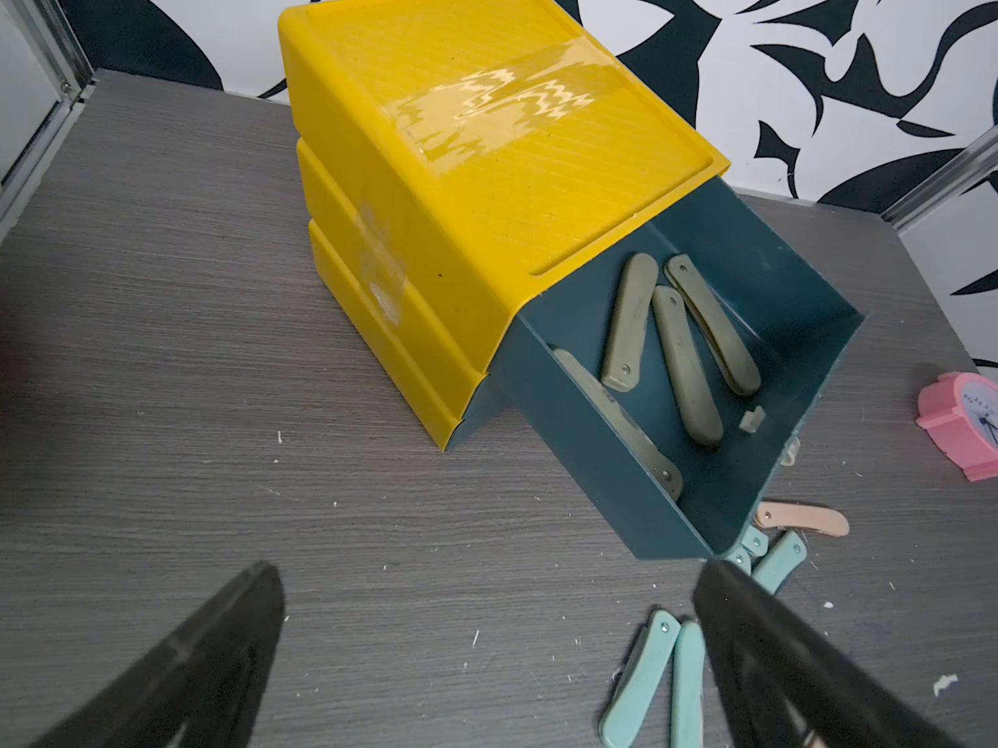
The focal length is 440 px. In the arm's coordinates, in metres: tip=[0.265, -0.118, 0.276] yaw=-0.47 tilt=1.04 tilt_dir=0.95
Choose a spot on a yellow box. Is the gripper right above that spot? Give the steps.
Yellow box: at (494, 152)
Where the gripper would land: (394, 619)
Offset right in the image ≈ 0.015 m
Offset up in the image ≈ 0.183 m
Image right, in the arm's axes = (cos(yaw), sin(yaw)) = (cos(-0.47), sin(-0.47)) = (0.892, -0.453)
Image up, in the arm's axes = (-sin(yaw), cos(yaw)) = (0.453, 0.892)
Move = offset right · image right + offset up · image up = 0.015 · (0.892, -0.453) + 0.183 · (0.453, 0.892) = (0.096, 0.156) m
Goal = tip + move = (0.265, -0.118) + (0.096, 0.156) = (0.361, 0.038) m
Length of the move = √(0.096² + 0.156²) = 0.183 m
Lined up (within 0.02 m)? 0.183 ≥ 0.02, so no
